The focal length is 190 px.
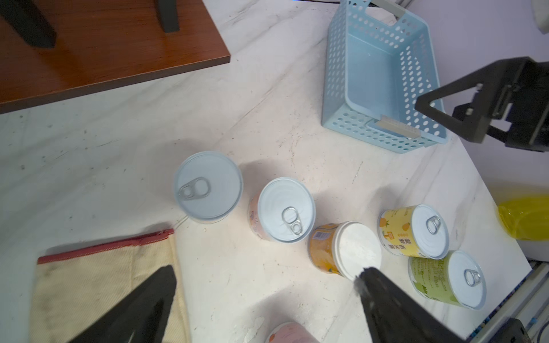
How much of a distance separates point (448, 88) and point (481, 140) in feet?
0.210

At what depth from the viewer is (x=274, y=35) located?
1.303ft

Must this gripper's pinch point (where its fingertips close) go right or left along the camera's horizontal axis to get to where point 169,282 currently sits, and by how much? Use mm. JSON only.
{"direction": "left", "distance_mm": 46}

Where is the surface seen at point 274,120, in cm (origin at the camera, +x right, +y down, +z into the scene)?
(0.7, -8.0, 33.8)

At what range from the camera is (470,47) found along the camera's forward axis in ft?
1.640

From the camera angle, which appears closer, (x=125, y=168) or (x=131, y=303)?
(x=131, y=303)

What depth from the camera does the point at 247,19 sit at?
1.270 feet

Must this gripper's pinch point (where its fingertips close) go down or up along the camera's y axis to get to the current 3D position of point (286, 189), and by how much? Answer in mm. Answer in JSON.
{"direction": "up", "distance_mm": 26}

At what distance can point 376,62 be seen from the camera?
477 millimetres

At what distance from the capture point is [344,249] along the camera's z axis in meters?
0.229

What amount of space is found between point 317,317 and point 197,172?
246 mm

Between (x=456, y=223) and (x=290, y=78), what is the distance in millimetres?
440

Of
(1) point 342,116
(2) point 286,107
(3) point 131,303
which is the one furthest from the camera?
(2) point 286,107

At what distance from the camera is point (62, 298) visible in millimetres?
192

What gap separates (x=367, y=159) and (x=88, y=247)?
43.6 cm

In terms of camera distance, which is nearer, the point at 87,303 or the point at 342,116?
the point at 87,303

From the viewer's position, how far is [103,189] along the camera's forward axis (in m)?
0.238

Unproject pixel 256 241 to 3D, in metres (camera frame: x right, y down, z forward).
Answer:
(-0.020, 0.096, 0.273)

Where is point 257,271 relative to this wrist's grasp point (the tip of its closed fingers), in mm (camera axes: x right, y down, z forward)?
(-17, 79, 167)

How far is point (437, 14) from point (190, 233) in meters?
0.814

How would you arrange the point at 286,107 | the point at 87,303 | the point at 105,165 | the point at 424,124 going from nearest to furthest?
1. the point at 87,303
2. the point at 105,165
3. the point at 286,107
4. the point at 424,124

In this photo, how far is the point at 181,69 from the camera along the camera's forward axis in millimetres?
306

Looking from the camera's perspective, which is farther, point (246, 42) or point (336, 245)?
point (246, 42)

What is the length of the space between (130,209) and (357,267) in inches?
11.17

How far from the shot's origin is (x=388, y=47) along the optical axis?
49.5 centimetres

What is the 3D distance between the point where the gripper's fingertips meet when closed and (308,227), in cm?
15.2

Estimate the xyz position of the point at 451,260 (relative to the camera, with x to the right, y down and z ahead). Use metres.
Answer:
(0.269, 0.127, 0.285)
